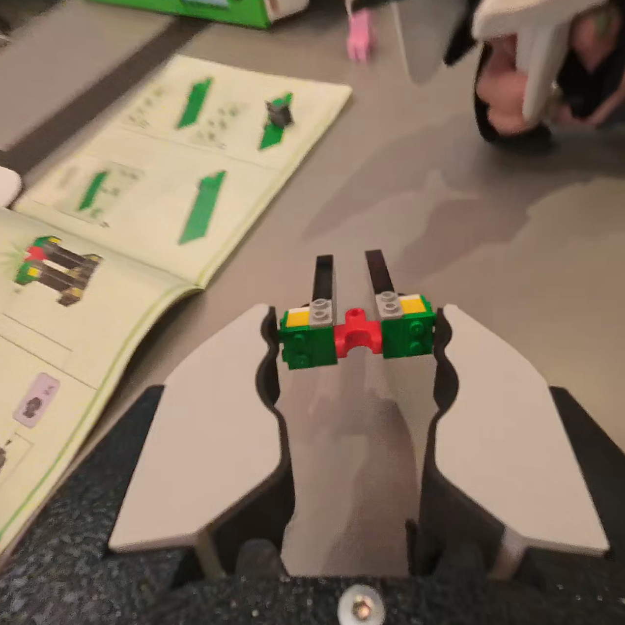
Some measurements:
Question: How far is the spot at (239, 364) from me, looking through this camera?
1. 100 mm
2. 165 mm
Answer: 1

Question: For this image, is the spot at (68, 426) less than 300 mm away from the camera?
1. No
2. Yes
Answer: 2

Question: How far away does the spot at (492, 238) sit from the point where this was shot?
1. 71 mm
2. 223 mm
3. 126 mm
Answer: 2

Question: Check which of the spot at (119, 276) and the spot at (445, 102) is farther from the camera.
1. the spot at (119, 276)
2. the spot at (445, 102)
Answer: 2

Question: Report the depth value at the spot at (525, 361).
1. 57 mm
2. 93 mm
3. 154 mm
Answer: 2

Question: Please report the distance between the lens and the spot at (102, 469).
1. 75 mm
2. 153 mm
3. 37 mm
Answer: 1

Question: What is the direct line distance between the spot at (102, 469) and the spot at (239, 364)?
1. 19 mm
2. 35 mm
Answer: 2

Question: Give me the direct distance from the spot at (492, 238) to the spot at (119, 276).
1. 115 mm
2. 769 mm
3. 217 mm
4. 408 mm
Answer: 3

